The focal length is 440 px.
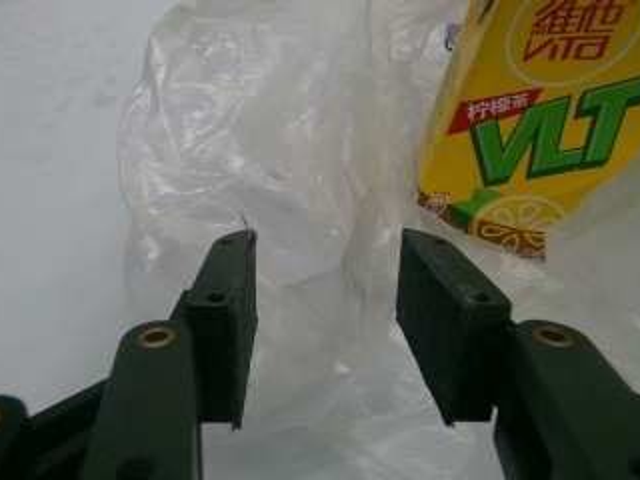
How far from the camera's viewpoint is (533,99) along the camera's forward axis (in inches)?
5.64

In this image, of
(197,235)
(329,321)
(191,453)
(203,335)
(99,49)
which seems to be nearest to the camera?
(191,453)

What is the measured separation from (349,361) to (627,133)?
4.61 inches

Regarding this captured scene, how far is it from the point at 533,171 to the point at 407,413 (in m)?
0.10

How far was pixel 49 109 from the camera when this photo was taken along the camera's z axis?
0.748ft

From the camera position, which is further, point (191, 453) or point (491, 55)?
point (491, 55)

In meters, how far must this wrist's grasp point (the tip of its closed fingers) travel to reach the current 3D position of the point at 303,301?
0.05

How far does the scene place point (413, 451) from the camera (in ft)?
0.45

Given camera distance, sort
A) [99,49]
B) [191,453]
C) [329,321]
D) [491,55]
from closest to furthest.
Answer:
1. [191,453]
2. [491,55]
3. [329,321]
4. [99,49]

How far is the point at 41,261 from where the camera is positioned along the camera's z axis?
167 millimetres

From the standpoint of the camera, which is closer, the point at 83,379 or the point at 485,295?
the point at 485,295

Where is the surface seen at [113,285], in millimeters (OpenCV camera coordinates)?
(-82, 18, 164)

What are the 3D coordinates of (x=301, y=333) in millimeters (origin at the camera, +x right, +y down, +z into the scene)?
(-7, 33, 156)

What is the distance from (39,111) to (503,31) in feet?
0.75

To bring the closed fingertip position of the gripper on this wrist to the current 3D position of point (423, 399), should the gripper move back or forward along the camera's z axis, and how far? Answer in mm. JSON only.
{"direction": "forward", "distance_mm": 34}

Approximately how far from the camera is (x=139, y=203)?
0.19 metres

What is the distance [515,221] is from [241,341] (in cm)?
14.1

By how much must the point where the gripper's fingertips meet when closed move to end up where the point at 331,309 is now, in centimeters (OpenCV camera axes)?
(0.4, 1.8, 5.1)

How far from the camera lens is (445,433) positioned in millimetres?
142

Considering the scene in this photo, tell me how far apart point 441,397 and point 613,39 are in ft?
0.37

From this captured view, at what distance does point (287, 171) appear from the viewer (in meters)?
0.21

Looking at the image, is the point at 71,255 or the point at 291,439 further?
the point at 71,255

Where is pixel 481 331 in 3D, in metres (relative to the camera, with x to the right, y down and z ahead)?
(0.027, 0.016, 0.077)

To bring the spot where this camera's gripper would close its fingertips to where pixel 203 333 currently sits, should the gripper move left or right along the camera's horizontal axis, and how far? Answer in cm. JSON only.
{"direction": "left", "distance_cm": 2.0}

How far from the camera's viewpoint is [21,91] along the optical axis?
23.7cm

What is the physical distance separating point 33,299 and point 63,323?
18 millimetres

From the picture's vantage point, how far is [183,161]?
0.21 meters
